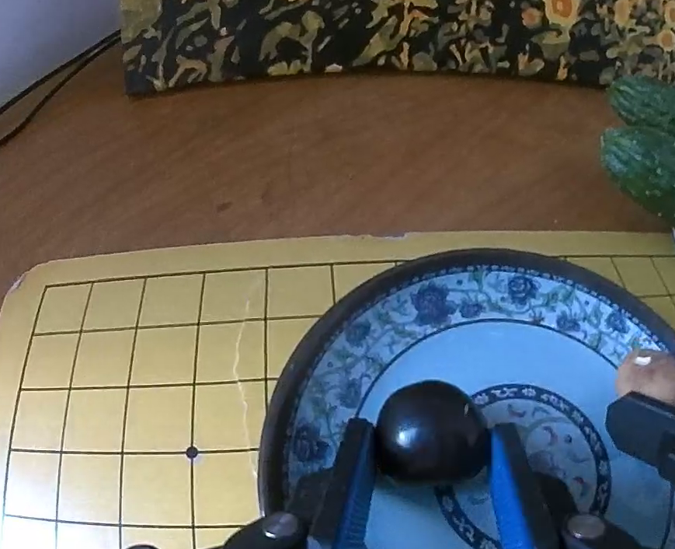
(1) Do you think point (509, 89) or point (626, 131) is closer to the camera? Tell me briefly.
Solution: Point (626, 131).
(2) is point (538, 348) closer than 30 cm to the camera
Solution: yes
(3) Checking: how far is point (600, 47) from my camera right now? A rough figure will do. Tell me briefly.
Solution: Close to 27 cm.
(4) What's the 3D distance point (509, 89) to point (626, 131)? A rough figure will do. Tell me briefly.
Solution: 14 cm
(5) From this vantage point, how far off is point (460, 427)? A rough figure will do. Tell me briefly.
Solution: Its depth is about 10 cm.
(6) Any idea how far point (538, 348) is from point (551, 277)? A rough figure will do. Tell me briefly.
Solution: Close to 3 cm.
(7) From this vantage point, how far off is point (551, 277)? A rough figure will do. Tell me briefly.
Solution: Somewhere near 15 cm.
